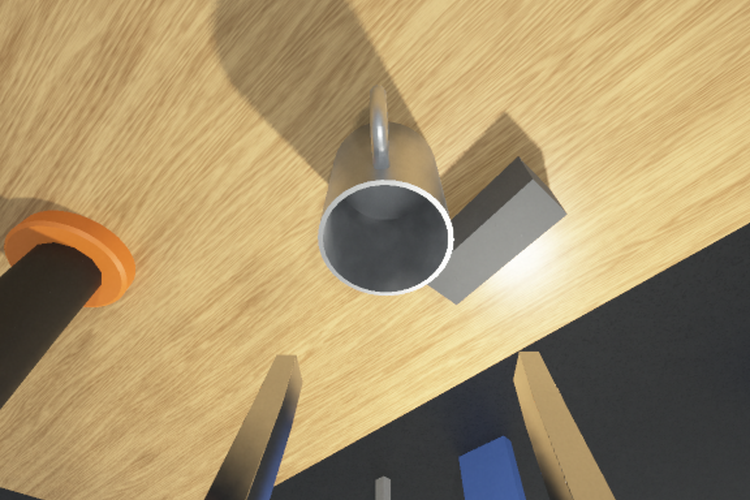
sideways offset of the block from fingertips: right 7.0 centimetres
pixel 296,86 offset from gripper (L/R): left 7.7 centimetres
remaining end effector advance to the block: 19.8 centimetres
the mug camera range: 36.4 centimetres
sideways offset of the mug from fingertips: left 2.0 centimetres
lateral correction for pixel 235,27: left
